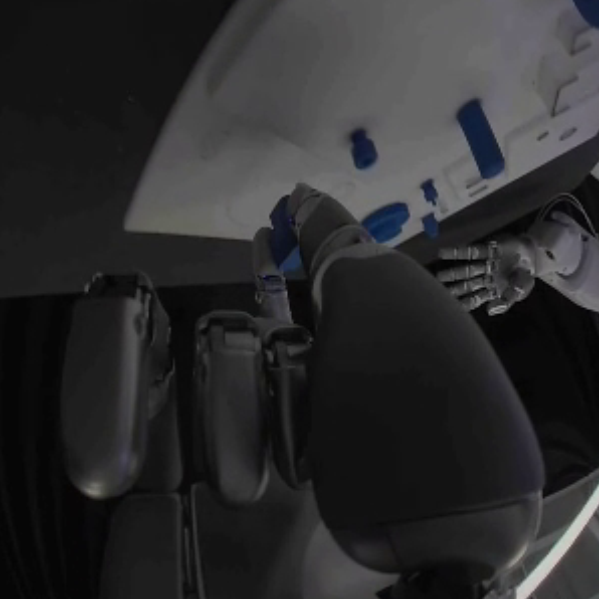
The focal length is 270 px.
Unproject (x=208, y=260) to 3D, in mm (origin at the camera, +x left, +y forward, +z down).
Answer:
(92, 263, -31)

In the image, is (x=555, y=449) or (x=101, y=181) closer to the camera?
(x=101, y=181)

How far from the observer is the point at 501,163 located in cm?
11.4

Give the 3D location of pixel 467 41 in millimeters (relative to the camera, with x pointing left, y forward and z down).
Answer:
(-71, 81, -91)

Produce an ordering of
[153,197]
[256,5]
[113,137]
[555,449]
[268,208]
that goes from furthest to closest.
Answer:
[555,449] > [268,208] > [153,197] > [113,137] > [256,5]

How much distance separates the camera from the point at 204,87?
96 millimetres

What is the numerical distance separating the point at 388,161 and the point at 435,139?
3.4 centimetres

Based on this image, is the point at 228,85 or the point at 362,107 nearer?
the point at 228,85

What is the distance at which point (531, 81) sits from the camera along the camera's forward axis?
0.393 feet

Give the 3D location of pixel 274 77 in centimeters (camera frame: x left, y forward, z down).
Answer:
(1.1, 8.7, -6.6)

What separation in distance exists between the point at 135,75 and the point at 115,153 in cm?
4.2

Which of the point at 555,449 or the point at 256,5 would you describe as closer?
the point at 256,5

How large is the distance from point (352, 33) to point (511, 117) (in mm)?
182

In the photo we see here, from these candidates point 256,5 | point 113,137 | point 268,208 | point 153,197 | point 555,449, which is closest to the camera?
point 256,5

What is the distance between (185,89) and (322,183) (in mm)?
119

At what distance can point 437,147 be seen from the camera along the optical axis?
15.9 centimetres

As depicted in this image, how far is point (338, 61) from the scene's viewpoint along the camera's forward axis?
86 millimetres

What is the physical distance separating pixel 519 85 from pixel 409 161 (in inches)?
3.84

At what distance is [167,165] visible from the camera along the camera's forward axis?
0.128m

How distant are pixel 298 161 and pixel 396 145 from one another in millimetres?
63

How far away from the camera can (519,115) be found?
0.513ft

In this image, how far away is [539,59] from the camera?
0.101 meters

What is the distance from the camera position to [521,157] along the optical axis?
22.0 cm
